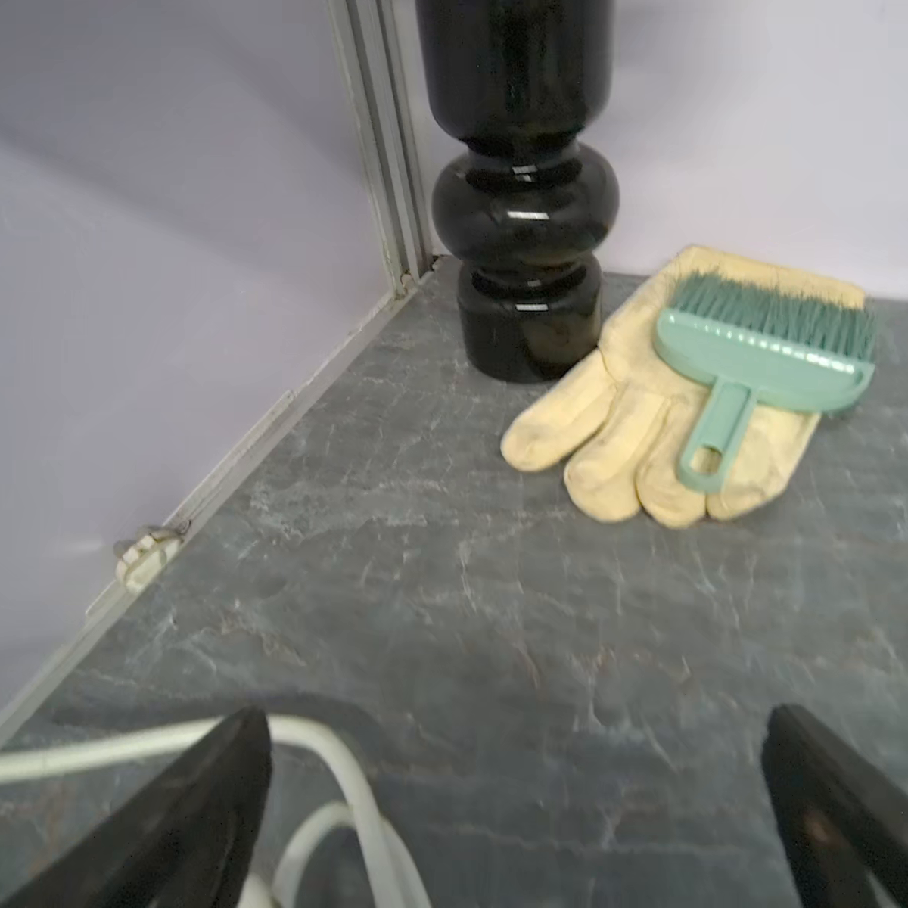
From where the fingers are now, what move reaches the green brush? Give all three directions.
1: right by 0.161m, then up by 0.003m, then forward by 0.226m 2: left by 0.161m, then up by 0.003m, then forward by 0.226m
Answer: 1: right by 0.161m, then up by 0.003m, then forward by 0.226m
